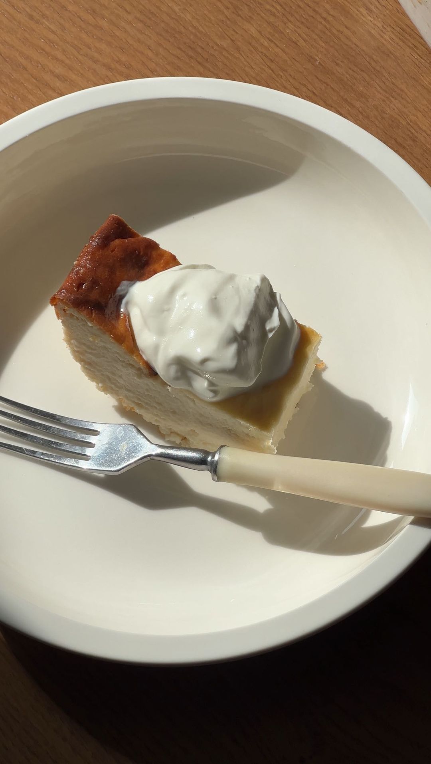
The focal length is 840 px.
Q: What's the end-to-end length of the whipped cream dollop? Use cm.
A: approximately 6.0 cm
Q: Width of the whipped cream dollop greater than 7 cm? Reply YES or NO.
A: NO
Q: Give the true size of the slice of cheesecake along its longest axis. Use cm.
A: approximately 9.6 cm
